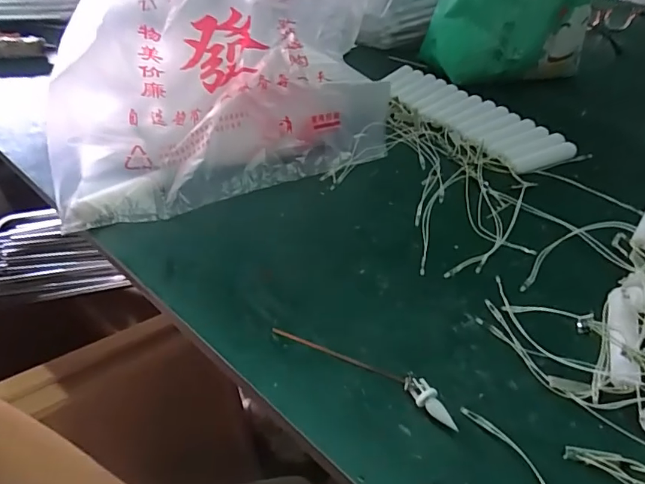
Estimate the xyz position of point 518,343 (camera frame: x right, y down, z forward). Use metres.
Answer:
(0.144, 0.075, 0.343)

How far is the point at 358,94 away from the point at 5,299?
89.6 cm

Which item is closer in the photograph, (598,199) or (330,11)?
(598,199)

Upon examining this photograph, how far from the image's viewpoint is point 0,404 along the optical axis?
348 millimetres

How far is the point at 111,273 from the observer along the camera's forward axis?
3.351 feet

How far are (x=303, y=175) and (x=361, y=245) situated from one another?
0.116 metres

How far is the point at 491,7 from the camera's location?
0.591 m

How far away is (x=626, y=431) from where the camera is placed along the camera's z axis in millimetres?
295

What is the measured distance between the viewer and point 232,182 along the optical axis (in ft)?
1.516

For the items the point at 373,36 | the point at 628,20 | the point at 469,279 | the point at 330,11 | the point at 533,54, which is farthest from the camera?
the point at 628,20

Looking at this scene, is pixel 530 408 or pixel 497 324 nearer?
pixel 530 408

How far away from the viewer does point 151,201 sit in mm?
439

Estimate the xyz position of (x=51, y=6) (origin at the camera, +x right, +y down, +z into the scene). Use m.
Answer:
(-0.458, -0.398, 0.790)

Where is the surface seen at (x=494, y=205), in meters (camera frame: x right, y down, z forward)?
(0.172, -0.036, 0.468)

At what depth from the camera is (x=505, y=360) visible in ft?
1.094

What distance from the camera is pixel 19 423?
34.9 centimetres

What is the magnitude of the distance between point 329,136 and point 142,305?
692mm

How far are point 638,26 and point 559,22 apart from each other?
0.362m

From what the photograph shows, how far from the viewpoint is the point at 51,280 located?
99.9cm

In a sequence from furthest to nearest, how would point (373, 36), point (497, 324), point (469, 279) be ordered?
point (373, 36), point (469, 279), point (497, 324)

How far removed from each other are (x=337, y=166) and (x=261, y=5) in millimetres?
197

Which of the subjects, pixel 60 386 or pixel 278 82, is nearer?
pixel 278 82

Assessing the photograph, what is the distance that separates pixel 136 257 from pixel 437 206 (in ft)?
0.935
